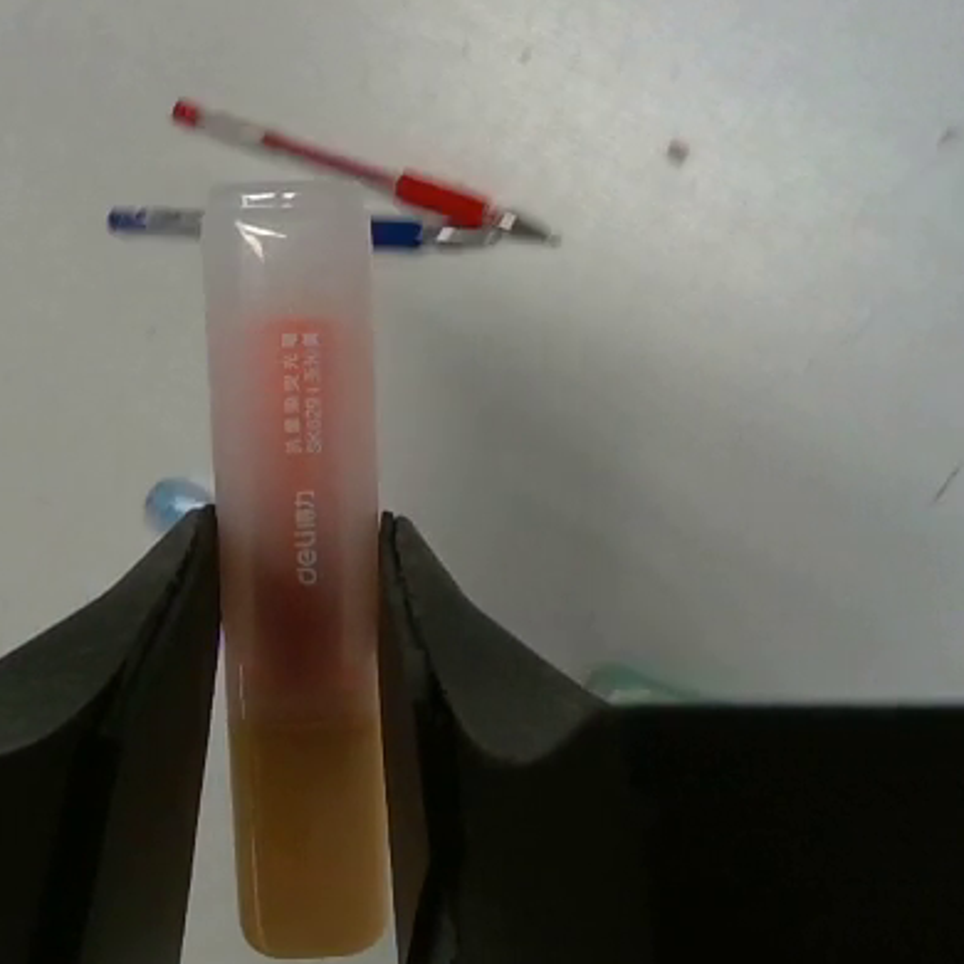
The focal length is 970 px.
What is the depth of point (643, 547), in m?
0.312
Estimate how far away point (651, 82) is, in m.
0.291
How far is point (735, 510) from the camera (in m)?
0.302
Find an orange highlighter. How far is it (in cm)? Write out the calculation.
Pixel: (285, 245)
Opposite edges: (284, 184), (308, 958)
Span in the image = sqrt((308 - 284)^2 + (958 - 184)^2) = 774 px
Physical span ≈ 11.7 cm
Depth = focal length * physical span / span in the image = 970 * 11.7 / 774 = 14.7 cm
